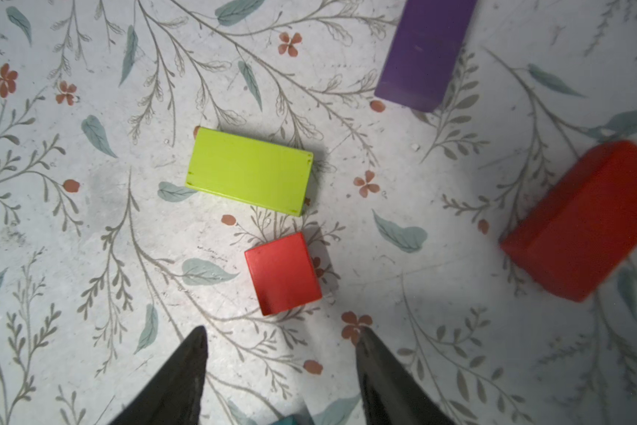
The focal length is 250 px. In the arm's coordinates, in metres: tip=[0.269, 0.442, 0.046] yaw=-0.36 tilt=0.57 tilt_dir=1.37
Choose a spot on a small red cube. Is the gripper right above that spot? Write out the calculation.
Small red cube: pixel (283, 273)
Where the gripper would land: (291, 310)
Offset right in the picture ≈ -0.003 m
Offset up in the picture ≈ 0.020 m
Picture right, in the arm's axes = (cos(yaw), sin(yaw)) = (cos(-0.36), sin(-0.36)) = (0.936, -0.352)
Picture up, in the arm's axes = (-sin(yaw), cos(yaw)) = (0.352, 0.936)
Move = offset right · picture right + offset up · picture up = -0.003 · (0.936, -0.352) + 0.020 · (0.352, 0.936) = (0.004, 0.020) m
New position = tip + move = (0.269, 0.442) + (0.004, 0.020) = (0.273, 0.462) m
Length of the move = √(0.004² + 0.020²) = 0.02040 m
Lined up (within 0.02 m)? 0.02040 ≥ 0.02, so no
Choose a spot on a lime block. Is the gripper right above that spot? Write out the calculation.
Lime block: pixel (248, 171)
Where the gripper would land: (291, 310)
Offset right in the picture ≈ -0.020 m
Offset up in the picture ≈ 0.065 m
Picture right, in the arm's axes = (cos(yaw), sin(yaw)) = (cos(-0.36), sin(-0.36)) = (0.936, -0.352)
Picture up, in the arm's axes = (-sin(yaw), cos(yaw)) = (0.352, 0.936)
Move = offset right · picture right + offset up · picture up = -0.020 · (0.936, -0.352) + 0.065 · (0.352, 0.936) = (0.004, 0.068) m
New position = tip + move = (0.269, 0.442) + (0.004, 0.068) = (0.273, 0.510) m
Length of the move = √(0.004² + 0.068²) = 0.068 m
Lined up (within 0.02 m)? 0.068 ≥ 0.02, so no
